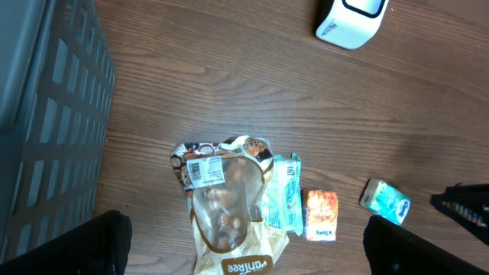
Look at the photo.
### How far away from the viewer does the white barcode label at (204, 168) sit?
33.8 cm

### How far away from the viewer does the teal packet at (387, 202) sit?
40.5 cm

### Give the lateral move that would center the gripper on the teal packet at (387, 202).
right by 23.4 cm

### How should I move, left or right, to get my gripper in line with the white barcode label at (204, 168)?
left

